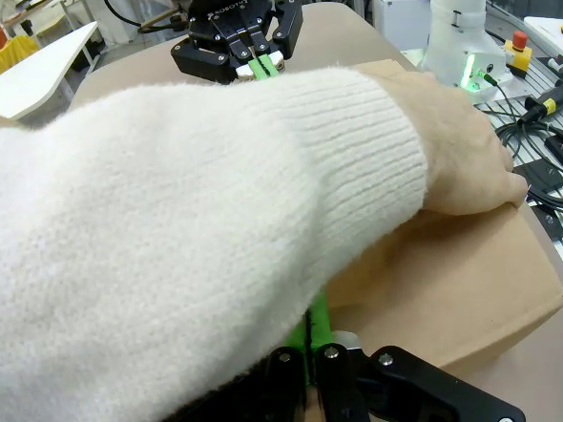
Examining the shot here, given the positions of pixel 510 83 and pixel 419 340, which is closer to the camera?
pixel 419 340

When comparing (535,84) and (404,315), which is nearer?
(404,315)

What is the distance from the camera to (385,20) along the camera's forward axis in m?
1.62

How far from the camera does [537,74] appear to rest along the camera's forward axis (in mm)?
640

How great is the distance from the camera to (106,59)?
309.0 centimetres

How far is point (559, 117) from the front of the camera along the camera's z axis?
53.9 centimetres

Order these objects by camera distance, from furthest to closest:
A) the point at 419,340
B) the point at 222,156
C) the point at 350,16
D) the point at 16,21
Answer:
the point at 16,21 → the point at 350,16 → the point at 419,340 → the point at 222,156

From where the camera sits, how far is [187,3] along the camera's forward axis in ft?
0.89

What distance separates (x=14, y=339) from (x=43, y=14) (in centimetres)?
408.2

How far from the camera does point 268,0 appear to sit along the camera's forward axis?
28.0 cm

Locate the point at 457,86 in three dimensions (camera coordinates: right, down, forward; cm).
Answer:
(35.7, -25.1, 60.6)

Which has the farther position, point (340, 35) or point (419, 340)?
point (340, 35)

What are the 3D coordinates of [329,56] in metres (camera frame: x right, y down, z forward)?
(0.075, -0.238, 0.495)

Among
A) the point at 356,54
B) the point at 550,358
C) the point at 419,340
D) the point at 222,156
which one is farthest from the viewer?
the point at 356,54

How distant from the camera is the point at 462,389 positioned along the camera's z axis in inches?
2.92

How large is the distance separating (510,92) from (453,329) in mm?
678

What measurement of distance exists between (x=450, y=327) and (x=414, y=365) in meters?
0.07

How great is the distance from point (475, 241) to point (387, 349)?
108 millimetres

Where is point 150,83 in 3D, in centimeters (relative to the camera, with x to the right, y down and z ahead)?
(-22.9, -22.3, 54.7)

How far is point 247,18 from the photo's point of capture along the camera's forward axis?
0.887 feet

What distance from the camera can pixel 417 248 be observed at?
176 millimetres

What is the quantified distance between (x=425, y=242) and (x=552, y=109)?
61.7cm

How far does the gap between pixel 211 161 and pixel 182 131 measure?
0.035 feet
